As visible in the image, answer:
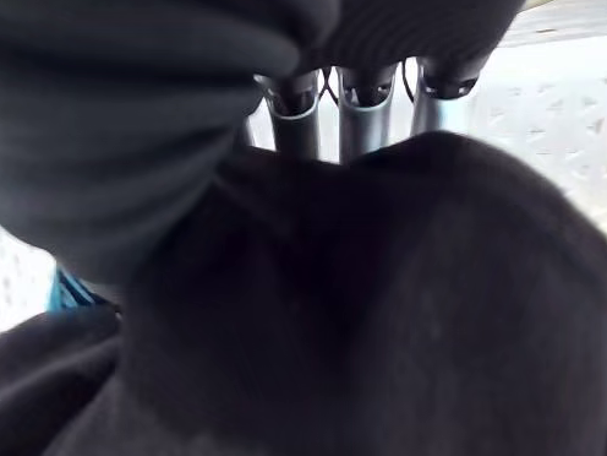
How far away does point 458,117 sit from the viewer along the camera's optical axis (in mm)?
114

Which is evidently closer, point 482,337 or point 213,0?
point 213,0

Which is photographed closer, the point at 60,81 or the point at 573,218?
the point at 60,81

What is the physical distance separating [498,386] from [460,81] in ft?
0.248

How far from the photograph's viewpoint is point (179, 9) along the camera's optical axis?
5.2 centimetres

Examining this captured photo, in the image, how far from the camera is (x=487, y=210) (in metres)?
0.091

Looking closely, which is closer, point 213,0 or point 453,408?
point 213,0

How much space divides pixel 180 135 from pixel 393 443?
67mm

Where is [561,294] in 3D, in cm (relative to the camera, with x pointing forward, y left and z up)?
(8.3, -5.5, -1.4)

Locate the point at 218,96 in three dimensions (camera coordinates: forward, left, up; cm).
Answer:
(6.5, 1.4, 2.2)

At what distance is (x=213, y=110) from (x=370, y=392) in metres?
0.059

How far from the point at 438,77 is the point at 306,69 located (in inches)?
1.49

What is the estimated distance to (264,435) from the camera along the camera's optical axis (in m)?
0.072

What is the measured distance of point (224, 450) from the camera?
0.071 metres

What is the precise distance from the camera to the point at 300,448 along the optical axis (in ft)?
0.230

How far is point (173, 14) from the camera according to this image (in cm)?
5.2

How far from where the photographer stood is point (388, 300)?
0.266ft

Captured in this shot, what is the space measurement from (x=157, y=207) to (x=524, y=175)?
85 mm

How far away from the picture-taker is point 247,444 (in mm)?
71

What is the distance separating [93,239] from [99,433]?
1.54 inches

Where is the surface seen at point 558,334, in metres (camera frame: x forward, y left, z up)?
(0.080, -0.052, -0.022)
